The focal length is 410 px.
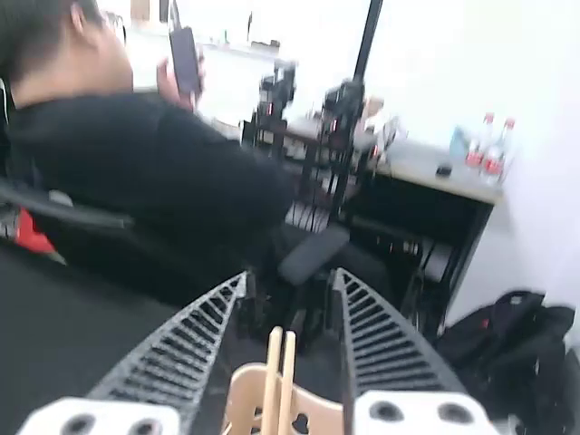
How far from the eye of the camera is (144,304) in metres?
0.46

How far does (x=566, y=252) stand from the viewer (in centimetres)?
106.7

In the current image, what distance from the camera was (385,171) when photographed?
1.07 meters

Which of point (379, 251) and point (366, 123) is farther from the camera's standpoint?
point (379, 251)

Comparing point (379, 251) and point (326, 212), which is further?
point (379, 251)

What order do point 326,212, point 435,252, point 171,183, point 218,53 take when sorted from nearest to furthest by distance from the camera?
point 171,183 → point 326,212 → point 435,252 → point 218,53

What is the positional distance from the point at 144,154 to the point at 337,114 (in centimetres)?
52.2

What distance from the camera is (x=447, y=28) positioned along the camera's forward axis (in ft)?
3.85

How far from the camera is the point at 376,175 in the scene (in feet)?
3.89

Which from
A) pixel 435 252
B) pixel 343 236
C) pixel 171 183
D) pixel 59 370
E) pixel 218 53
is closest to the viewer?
pixel 59 370

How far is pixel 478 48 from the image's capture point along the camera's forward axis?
45.15 inches

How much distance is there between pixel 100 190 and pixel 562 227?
109.6cm

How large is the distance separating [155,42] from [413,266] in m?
1.21

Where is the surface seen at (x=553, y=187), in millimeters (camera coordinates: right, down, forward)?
(684, -65, 1053)

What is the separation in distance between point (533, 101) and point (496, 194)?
297mm

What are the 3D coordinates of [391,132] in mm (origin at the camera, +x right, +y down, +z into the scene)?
(298, -223, 1150)

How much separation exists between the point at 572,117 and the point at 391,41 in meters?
0.54

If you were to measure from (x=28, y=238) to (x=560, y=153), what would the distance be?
1530 millimetres

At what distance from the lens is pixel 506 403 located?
876mm

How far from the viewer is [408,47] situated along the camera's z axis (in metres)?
1.24

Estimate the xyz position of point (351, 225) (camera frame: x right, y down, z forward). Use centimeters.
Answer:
(20.4, 3.9, 127.3)

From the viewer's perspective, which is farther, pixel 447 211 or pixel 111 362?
pixel 447 211

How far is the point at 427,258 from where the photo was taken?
1.25 metres
